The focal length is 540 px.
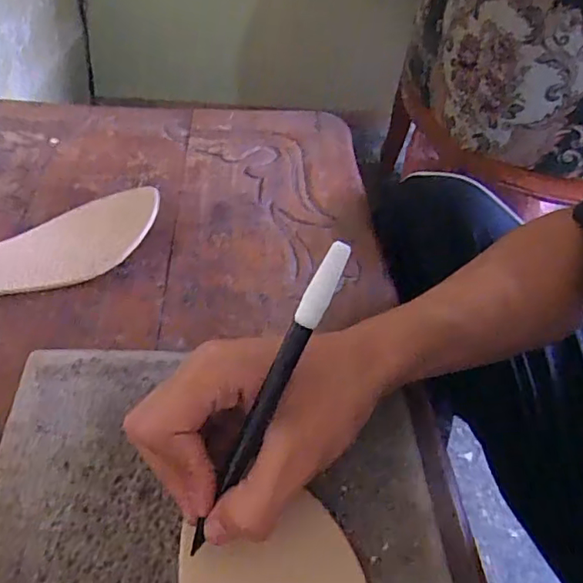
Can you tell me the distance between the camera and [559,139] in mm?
726

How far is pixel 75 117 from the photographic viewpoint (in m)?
0.552

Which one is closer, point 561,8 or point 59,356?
point 59,356

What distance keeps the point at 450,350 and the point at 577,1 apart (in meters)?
0.536

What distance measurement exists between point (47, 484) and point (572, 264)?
32.5cm

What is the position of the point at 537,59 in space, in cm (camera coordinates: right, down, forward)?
(31.0, -29.3, 66.3)

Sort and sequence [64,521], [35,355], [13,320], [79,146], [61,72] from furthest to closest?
[61,72] > [79,146] > [13,320] > [35,355] > [64,521]

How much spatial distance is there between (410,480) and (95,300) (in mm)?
237

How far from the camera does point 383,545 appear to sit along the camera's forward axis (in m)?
0.273

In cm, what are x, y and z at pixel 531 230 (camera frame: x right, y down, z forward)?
(16.8, -4.4, 37.9)

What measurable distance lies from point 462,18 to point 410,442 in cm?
70.1

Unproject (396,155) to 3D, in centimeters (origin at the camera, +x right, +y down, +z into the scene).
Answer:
(26.0, -33.9, 132.7)

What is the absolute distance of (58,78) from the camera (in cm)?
99.4

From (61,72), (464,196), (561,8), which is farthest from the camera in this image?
(61,72)

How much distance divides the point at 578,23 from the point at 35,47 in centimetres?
83.5

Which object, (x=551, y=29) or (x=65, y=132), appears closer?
(x=65, y=132)

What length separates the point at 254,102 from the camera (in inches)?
71.85

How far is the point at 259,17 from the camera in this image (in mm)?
1462

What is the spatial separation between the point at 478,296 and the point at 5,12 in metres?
0.823

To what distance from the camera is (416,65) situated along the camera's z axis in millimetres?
917

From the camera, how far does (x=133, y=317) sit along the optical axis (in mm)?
377

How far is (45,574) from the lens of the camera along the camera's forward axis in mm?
253

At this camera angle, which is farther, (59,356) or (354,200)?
(354,200)
